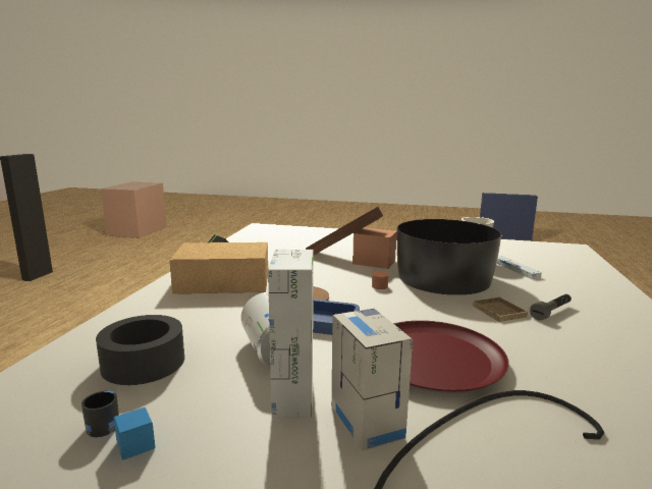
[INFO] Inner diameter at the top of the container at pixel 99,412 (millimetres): 30
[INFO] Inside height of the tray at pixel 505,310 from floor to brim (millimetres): 8
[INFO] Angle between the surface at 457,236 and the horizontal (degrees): 86
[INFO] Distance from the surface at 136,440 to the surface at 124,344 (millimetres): 159
